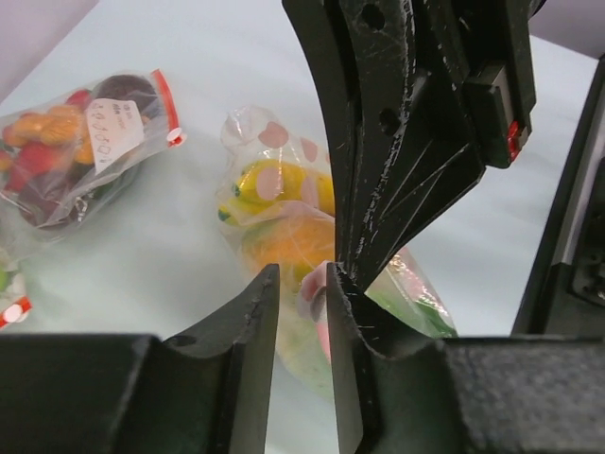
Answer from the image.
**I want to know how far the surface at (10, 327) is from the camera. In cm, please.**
The surface at (10, 327) sits about 38.9 centimeters away.

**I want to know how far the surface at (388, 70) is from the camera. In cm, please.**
The surface at (388, 70) sits about 11.5 centimeters away.

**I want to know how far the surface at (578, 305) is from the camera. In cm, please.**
The surface at (578, 305) sits about 40.5 centimeters away.

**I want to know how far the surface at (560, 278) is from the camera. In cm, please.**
The surface at (560, 278) sits about 41.7 centimeters away.

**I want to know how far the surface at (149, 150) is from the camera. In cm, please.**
The surface at (149, 150) sits about 32.4 centimeters away.

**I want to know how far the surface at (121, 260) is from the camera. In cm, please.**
The surface at (121, 260) sits about 41.7 centimeters away.

